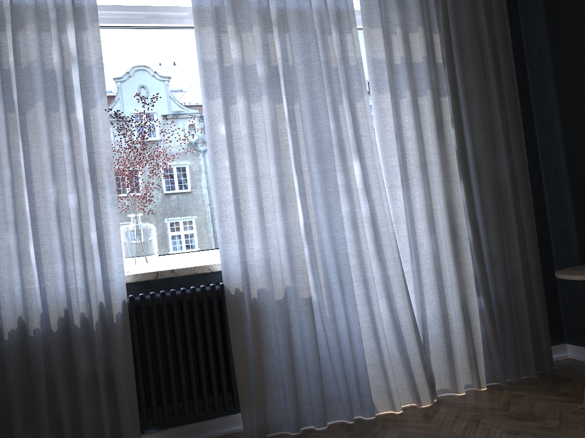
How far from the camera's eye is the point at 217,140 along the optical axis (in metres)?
2.41

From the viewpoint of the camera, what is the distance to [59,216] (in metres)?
2.17

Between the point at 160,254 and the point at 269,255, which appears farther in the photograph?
the point at 160,254

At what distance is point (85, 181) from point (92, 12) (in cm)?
78

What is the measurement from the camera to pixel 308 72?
8.36ft

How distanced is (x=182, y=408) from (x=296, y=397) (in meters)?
0.53

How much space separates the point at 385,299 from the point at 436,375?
51cm

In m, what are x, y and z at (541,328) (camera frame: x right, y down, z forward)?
(1.39, 0.57, 2.81)

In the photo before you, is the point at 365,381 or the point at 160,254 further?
the point at 160,254

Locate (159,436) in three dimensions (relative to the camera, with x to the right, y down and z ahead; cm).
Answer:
(-63, 99, 241)

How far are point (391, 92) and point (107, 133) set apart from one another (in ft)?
4.73

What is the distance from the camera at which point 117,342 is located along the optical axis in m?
2.19

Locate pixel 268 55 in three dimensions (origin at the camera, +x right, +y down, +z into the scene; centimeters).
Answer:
(-12, -84, 248)

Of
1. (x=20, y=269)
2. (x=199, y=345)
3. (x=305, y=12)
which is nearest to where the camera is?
(x=20, y=269)

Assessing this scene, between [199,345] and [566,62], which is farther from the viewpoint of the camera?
[566,62]

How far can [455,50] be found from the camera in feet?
9.30

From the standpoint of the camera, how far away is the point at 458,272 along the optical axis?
2.72m

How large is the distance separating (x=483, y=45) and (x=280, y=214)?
1.53 meters

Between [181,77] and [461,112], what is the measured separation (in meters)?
1.55

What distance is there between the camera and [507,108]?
2857 mm

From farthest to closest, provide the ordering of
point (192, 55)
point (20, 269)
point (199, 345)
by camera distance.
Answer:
point (192, 55) > point (199, 345) > point (20, 269)

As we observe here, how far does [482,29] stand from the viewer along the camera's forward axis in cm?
285

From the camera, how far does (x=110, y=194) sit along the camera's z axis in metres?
2.27
